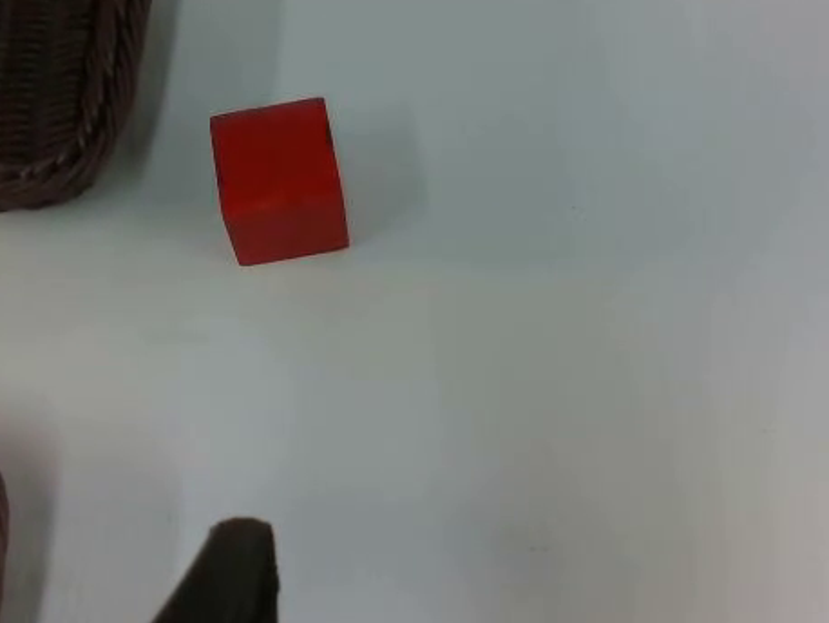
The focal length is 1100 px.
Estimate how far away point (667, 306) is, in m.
0.459
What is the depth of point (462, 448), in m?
0.441
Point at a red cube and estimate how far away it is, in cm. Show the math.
Position in the image: (279, 183)
Endpoints: (266, 107), (291, 257)
Apparent size = sqrt((291 - 266)**2 + (257 - 107)**2) = 152 px
Real size ~ 6.5 cm
Distance from the camera = focal length * real size / apparent size = 1100 * 6.5 / 152 = 47.0 cm
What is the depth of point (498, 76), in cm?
51.4
